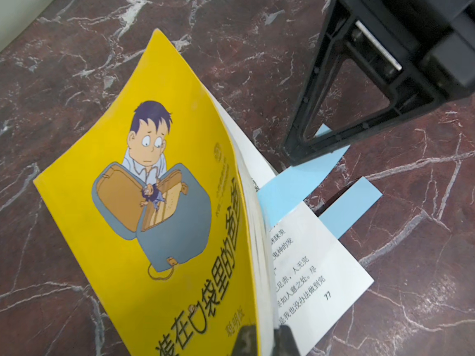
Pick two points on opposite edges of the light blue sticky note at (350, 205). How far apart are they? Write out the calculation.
Physical size ≈ 4.8 cm
Endpoints: (328, 228), (372, 184)
Size in the image = √((372 - 328)² + (228 - 184)²) = 62 px
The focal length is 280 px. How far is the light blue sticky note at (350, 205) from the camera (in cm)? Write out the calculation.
Distance from the camera = focal length · physical size / size in the image = 280 · 4.8 / 62 = 21.7 cm
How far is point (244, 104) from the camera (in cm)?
24.3
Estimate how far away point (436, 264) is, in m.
0.197
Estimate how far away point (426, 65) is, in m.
0.108
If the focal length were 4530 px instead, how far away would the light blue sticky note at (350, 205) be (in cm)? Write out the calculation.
Distance from the camera = focal length · physical size / size in the image = 4530 · 4.8 / 62 = 350.7 cm
